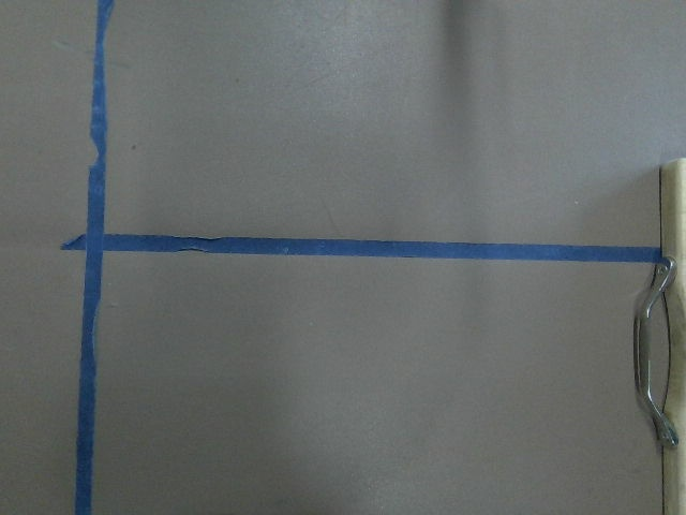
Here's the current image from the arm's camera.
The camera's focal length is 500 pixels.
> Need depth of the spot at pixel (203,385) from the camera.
29.9 cm
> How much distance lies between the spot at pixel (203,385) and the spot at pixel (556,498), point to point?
23.2 cm
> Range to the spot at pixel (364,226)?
30.9 cm
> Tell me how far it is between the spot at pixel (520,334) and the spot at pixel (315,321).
13.0 cm
